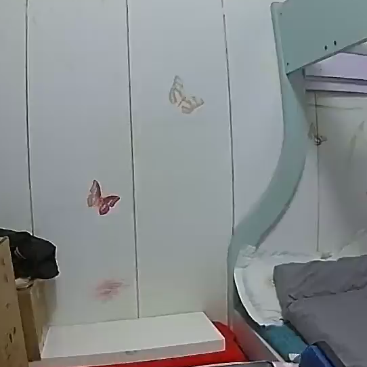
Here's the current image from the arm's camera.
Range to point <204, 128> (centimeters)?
~163.6 centimeters

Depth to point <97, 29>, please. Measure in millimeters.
~1538 millimeters

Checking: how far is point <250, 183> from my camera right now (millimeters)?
~1683 millimeters

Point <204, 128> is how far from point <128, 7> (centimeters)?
~57.5 centimeters

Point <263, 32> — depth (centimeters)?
~167.4 centimeters

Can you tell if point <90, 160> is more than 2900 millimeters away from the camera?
no

